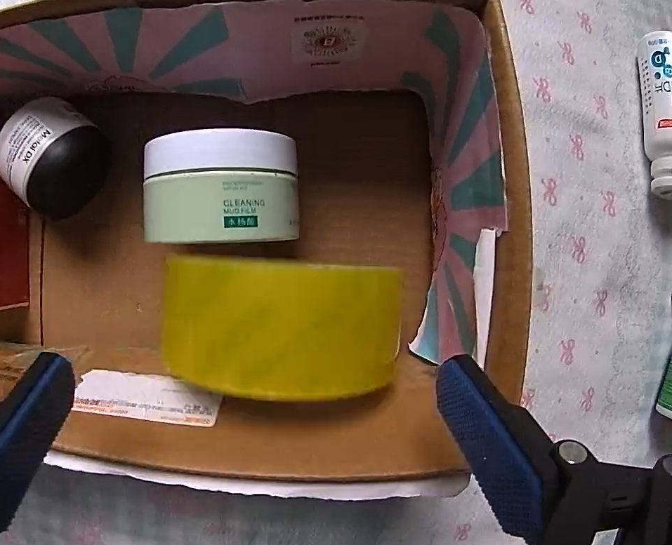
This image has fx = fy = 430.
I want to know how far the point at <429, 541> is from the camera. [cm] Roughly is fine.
23 centimetres
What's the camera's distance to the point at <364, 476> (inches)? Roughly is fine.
5 inches
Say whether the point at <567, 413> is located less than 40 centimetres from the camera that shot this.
yes
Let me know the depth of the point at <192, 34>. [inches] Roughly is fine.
6 inches
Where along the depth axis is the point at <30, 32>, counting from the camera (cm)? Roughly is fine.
13 centimetres
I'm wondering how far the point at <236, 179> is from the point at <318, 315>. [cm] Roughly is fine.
6 centimetres
